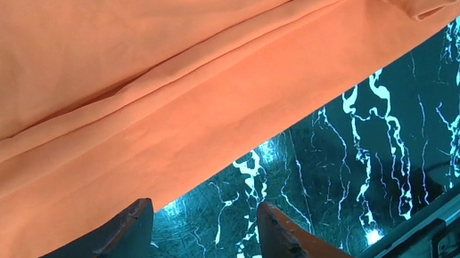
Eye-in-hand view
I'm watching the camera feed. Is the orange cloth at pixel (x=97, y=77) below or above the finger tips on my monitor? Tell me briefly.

In the picture, the orange cloth at pixel (x=97, y=77) is above the finger tips.

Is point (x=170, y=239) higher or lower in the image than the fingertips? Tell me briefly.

Point (x=170, y=239) is lower in the image.

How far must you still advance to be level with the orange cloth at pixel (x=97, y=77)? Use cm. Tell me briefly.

Still 11.4 cm.

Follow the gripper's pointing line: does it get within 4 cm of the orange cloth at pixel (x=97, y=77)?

No

